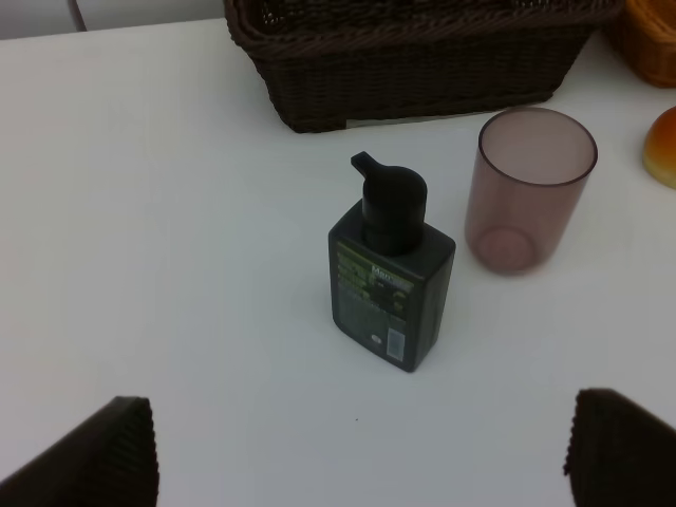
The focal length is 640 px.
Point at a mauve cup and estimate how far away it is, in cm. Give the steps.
Pixel: (536, 157)
Edges: (484, 264), (554, 112)
Apparent size = √((554 − 484)² + (264 − 112)²) = 167 px
Actual size ≈ 10.9 cm
Distance = focal length × actual size ÷ apparent size = 640 × 10.9 ÷ 167 = 41.8 cm
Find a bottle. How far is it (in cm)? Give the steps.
Pixel: (391, 261)
Edges: (330, 250), (449, 275)
Apparent size = √((449 − 330)² + (275 − 250)²) = 122 px
Actual size ≈ 6.5 cm
Distance = focal length × actual size ÷ apparent size = 640 × 6.5 ÷ 122 = 34.1 cm
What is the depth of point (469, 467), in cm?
36.4
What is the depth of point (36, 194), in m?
0.501
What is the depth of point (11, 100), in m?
0.572
